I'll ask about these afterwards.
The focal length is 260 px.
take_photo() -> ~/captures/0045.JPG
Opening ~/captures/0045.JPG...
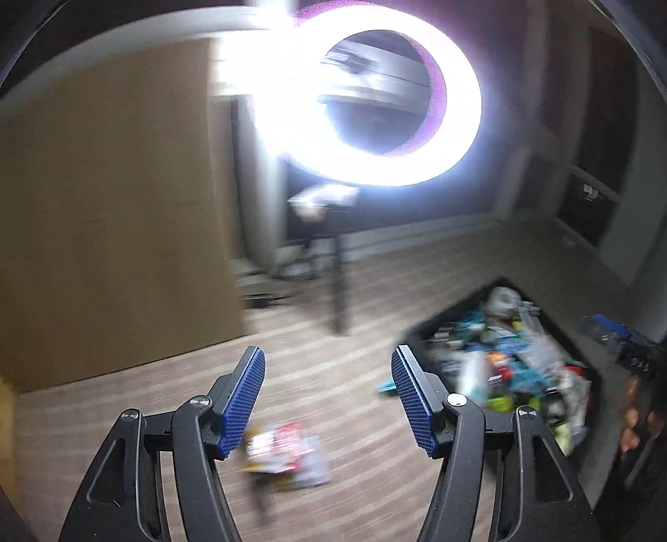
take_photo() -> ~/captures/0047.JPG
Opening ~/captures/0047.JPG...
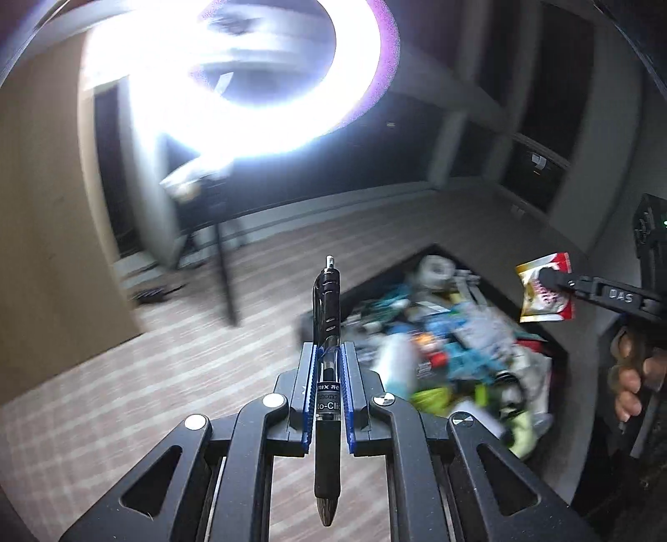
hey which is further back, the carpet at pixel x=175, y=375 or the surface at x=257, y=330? The surface at x=257, y=330 is the more distant one.
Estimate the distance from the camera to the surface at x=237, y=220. The depth is 44.7 cm.
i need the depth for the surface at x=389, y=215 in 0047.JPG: Depth: 59.2 cm.
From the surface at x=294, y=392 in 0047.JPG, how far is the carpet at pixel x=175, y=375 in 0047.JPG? Straight line: 23.4 cm.
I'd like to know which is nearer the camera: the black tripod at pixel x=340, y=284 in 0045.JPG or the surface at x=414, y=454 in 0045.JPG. It looks like the surface at x=414, y=454 in 0045.JPG is nearer.
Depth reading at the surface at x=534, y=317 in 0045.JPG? 38.4 cm, roughly.
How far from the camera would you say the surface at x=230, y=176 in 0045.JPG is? Depth: 31.9 cm.
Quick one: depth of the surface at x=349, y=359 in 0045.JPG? Estimated at 34.0 cm.
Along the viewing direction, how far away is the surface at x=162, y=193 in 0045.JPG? Around 21.3 cm.
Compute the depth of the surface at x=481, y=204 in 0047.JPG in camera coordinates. Approximately 83.0 cm.
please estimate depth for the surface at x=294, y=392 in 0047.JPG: Looks like 8.7 cm.
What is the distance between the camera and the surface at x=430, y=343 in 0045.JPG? Estimated at 35.5 cm.
